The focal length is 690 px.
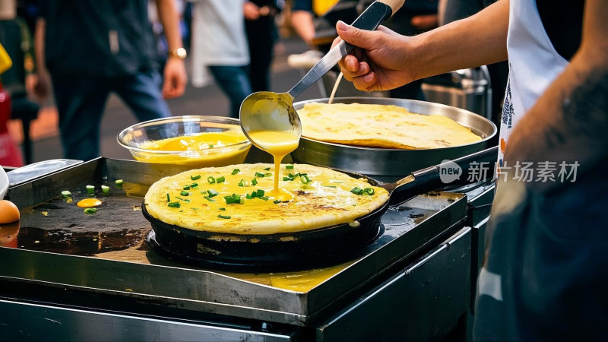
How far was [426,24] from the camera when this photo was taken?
3.98 m

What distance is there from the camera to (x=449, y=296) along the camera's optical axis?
1946 mm

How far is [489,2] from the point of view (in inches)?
128

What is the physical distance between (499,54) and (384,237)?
2.41 ft

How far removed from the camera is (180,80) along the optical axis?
456cm

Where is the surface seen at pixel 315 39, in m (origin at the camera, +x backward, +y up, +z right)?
(-4.38, 0.83, 0.07)

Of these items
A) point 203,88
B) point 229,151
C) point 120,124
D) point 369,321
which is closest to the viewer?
point 369,321

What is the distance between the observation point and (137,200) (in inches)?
82.4

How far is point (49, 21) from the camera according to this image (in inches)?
160

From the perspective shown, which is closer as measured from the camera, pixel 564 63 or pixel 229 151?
pixel 564 63

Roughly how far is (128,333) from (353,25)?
125 cm

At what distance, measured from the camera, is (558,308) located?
50.6 inches

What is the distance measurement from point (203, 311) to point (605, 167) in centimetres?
86

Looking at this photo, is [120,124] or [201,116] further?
[120,124]

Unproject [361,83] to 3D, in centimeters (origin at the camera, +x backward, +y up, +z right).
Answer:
(-239, 30, 20)

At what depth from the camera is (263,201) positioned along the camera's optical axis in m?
1.81

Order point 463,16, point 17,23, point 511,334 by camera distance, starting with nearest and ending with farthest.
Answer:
point 511,334, point 463,16, point 17,23

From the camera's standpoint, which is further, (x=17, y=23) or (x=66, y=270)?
(x=17, y=23)

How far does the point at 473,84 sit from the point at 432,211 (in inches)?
77.3

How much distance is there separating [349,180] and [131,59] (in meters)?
2.43

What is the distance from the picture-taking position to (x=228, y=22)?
5.64m

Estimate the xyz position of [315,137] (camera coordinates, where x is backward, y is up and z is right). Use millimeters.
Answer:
(-2432, 116, 39)

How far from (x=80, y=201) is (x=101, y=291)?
568mm
